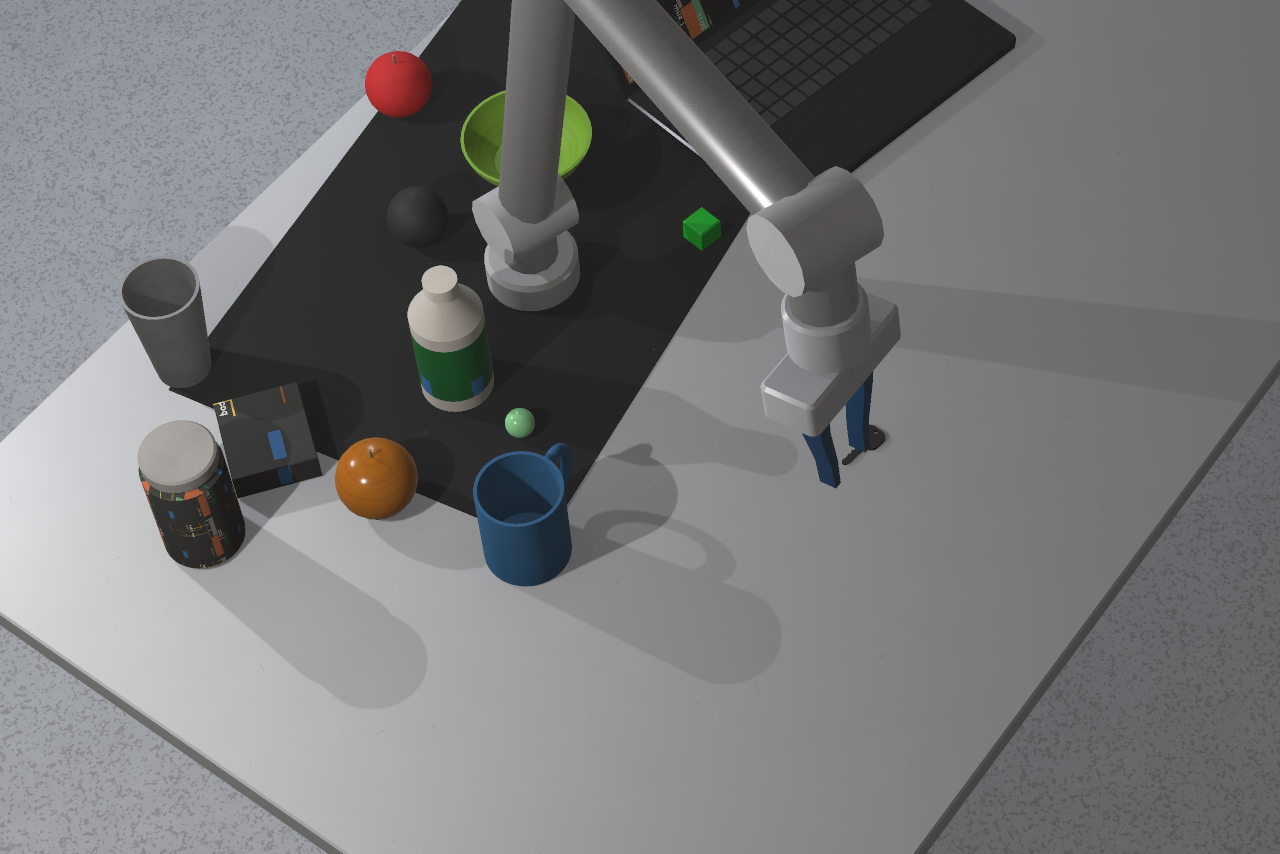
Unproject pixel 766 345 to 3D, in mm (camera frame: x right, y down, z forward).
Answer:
(112, -72, 2297)

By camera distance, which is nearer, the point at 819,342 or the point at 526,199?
the point at 819,342

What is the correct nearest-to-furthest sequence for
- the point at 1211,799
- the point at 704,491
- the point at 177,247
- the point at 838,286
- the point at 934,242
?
1. the point at 838,286
2. the point at 704,491
3. the point at 934,242
4. the point at 1211,799
5. the point at 177,247

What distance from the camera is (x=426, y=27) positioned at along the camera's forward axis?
340.8cm

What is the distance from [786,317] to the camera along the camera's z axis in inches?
72.28

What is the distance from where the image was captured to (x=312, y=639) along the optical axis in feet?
7.033

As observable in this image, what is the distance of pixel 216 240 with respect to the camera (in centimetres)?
239.9

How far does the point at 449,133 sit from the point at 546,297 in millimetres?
240

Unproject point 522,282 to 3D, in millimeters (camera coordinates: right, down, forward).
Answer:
(-105, -129, 2306)

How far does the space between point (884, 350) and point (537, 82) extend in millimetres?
370

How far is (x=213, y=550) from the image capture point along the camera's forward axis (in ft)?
7.106

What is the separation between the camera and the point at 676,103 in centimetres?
182.0

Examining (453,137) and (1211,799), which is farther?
(1211,799)

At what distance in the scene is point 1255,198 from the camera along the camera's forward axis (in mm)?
2367

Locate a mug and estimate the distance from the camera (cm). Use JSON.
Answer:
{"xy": [525, 501], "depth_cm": 218.6}

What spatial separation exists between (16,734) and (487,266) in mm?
878

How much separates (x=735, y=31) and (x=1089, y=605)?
2.313 feet

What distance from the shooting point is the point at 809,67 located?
2469 millimetres

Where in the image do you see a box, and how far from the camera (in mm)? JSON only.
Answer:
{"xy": [267, 440], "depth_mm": 2227}
